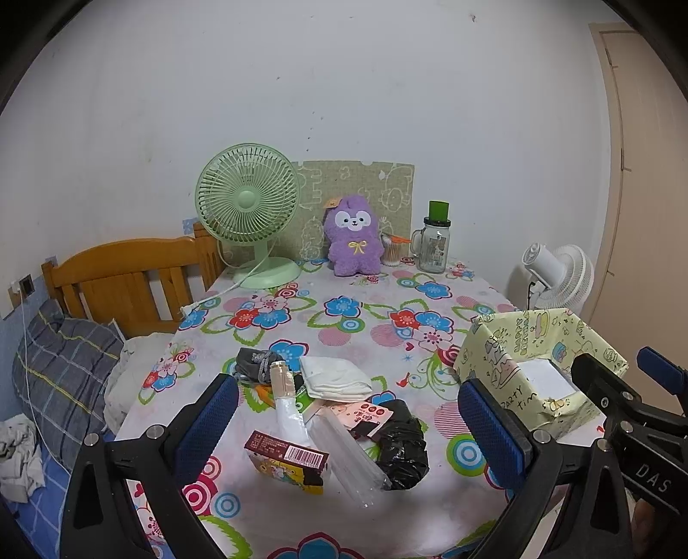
more remote of the green lid at pixel 438,210 and the grey pouch at pixel 256,363: green lid
sensor-to-pink packet at pixel 366,415 distance (cm): 25.4
the black plastic bag at pixel 402,447 depth (cm): 21.4
distance from the flowered tablecloth at pixel 344,318 to the purple plush toy at pixel 353,237 (cm): 24.3
range to the purple plush toy at pixel 353,237 (cm): 62.9
the flowered tablecloth at pixel 344,318 camera distance (cm): 47.5
